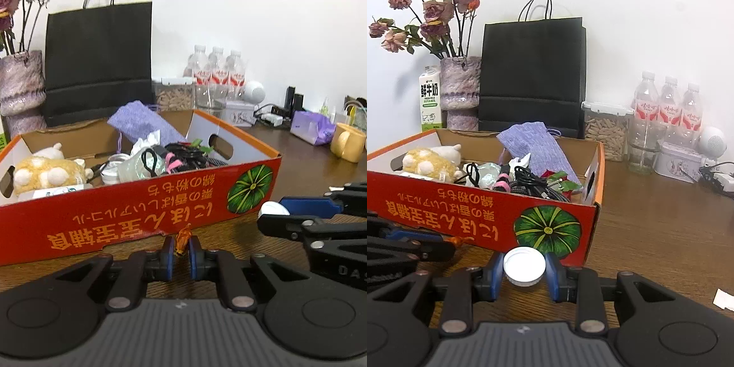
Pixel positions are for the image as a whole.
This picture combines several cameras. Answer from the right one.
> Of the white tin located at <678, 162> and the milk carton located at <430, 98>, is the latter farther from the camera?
Yes.
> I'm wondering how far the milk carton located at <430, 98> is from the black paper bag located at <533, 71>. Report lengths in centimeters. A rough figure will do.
Roughly 33 cm.
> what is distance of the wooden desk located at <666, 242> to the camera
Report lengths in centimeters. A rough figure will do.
Somewhere near 26 cm.
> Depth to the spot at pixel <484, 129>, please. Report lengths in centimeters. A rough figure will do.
Maybe 58 cm.
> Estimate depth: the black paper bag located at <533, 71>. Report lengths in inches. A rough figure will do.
The depth is 20 in.
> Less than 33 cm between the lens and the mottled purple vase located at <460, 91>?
No.
